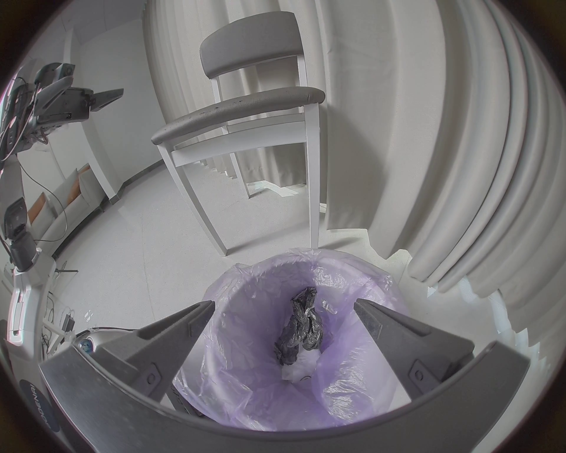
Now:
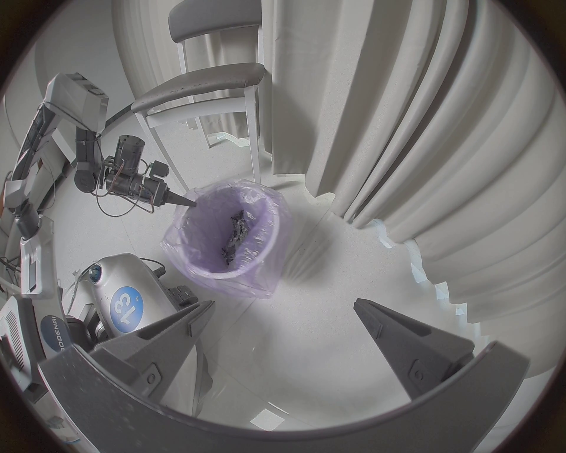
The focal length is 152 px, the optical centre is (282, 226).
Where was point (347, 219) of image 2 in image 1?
[430, 283]
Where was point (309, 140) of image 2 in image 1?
[376, 184]
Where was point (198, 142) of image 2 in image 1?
[236, 192]
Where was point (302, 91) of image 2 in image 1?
[367, 120]
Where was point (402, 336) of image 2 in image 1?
on the gripper
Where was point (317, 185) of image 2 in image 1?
[391, 244]
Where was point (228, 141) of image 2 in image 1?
[269, 190]
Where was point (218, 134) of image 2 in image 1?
[259, 183]
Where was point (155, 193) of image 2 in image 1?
moved
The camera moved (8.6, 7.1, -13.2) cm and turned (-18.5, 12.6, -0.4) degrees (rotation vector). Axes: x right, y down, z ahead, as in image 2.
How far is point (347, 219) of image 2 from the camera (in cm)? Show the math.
Match in image 1: (430, 283)
Lens distortion: too large to triangulate
Depth by eye ≈ 54.1 cm
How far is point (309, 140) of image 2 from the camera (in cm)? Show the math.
Match in image 1: (376, 184)
Lens distortion: too large to triangulate
Depth by eye ≈ 51.2 cm
